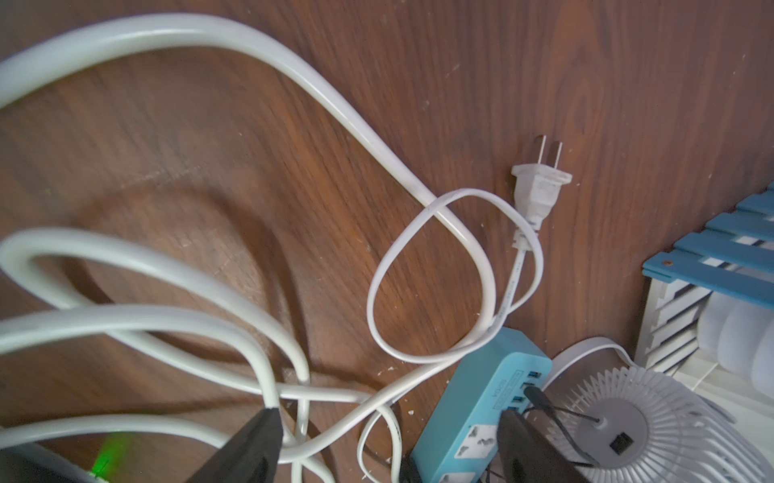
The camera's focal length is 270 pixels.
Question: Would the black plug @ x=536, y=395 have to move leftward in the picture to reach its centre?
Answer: Yes.

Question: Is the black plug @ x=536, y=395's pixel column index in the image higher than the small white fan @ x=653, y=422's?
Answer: No.

